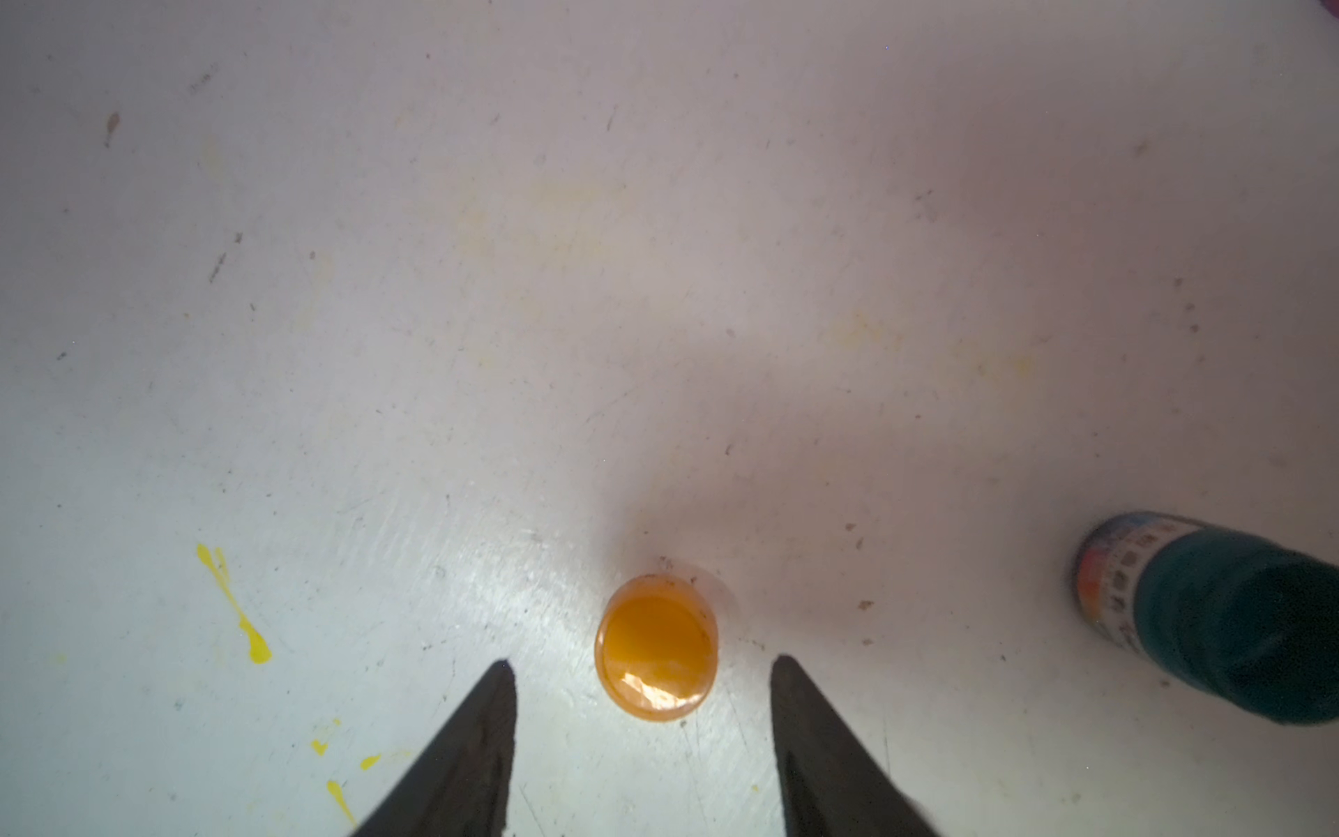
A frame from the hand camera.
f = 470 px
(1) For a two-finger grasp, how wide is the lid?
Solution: 3.3 centimetres
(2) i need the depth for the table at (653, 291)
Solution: 13.3 centimetres
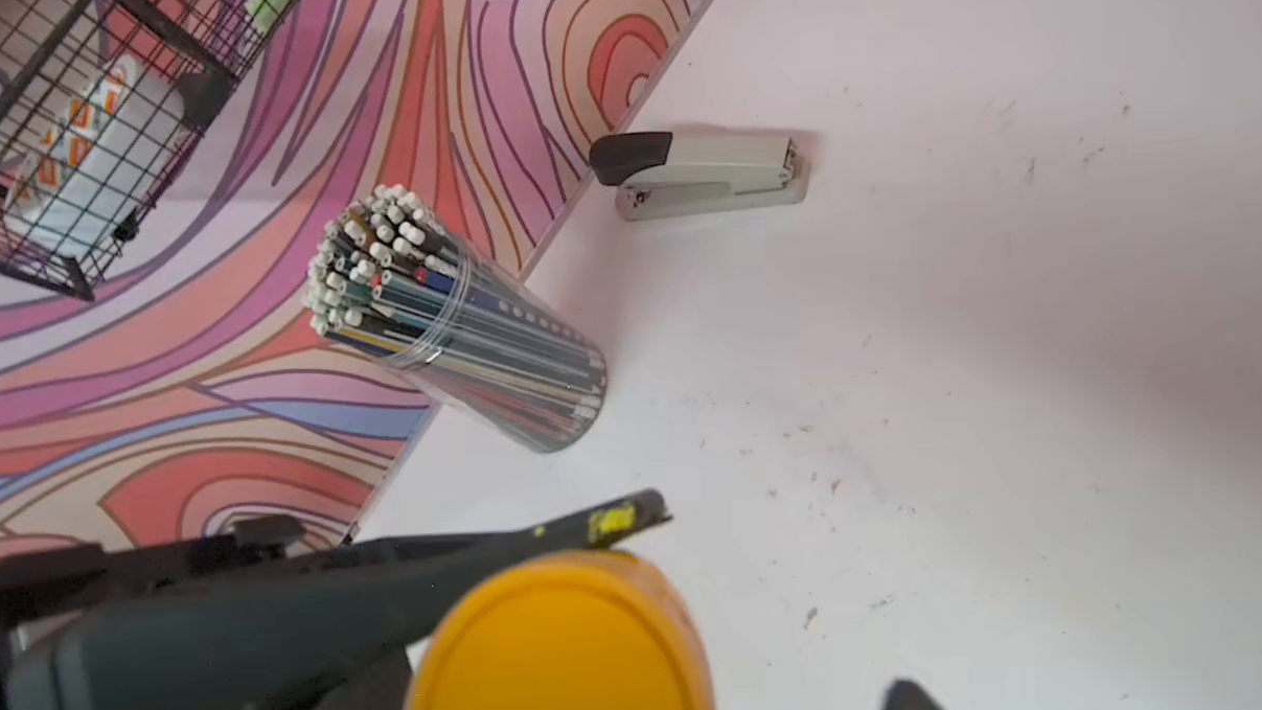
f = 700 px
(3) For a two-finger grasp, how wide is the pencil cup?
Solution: 7.5 centimetres
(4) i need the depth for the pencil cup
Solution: 38.9 centimetres
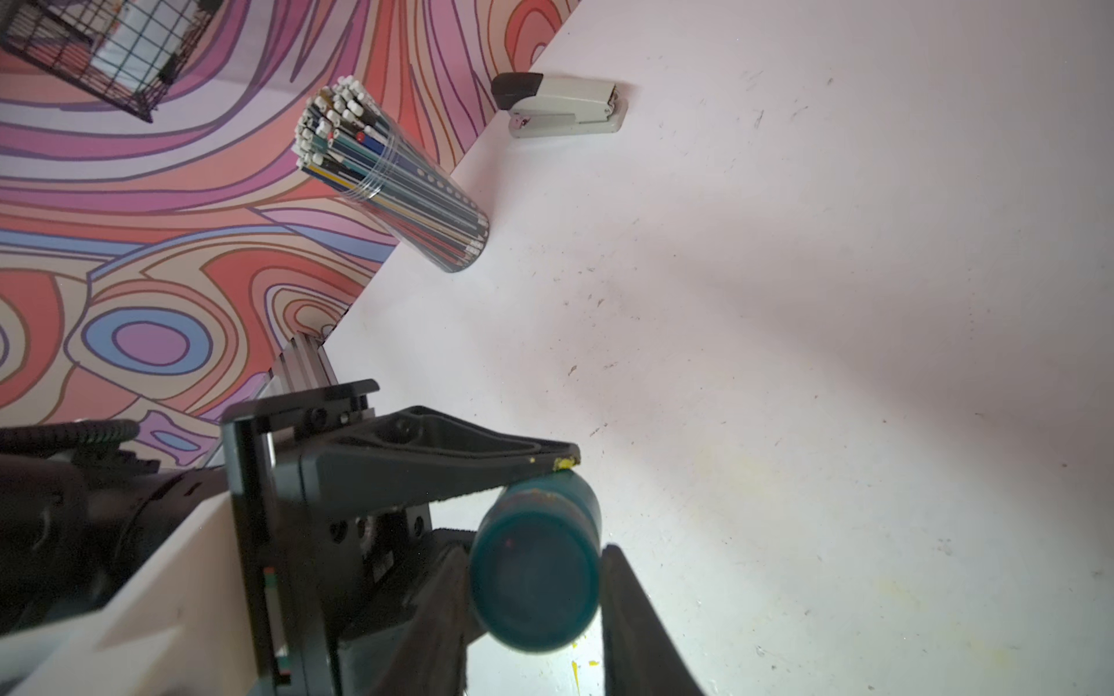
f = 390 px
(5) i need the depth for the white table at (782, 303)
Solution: 28.6 centimetres
